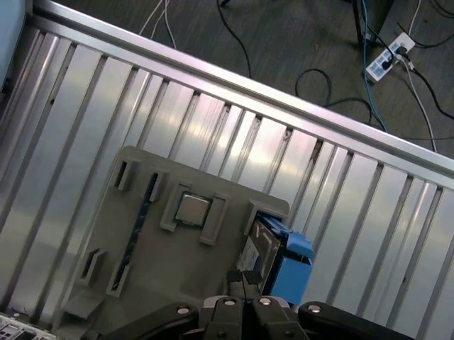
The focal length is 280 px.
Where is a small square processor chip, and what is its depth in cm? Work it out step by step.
Position in the image: (192, 210)
Edges: (187, 224), (197, 196)
Apparent size = sqrt((197 - 187)^2 + (224 - 196)^2) = 30 px
Physical size ≈ 3.4 cm
Distance from the camera = focal length * physical size / apparent size = 280 * 3.4 / 30 = 31.7 cm
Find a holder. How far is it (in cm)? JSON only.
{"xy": [142, 269], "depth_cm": 32.4}
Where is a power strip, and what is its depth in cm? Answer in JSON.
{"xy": [386, 57], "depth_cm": 117.9}
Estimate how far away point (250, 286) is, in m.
0.135
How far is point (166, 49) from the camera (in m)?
0.338
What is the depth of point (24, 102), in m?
0.335
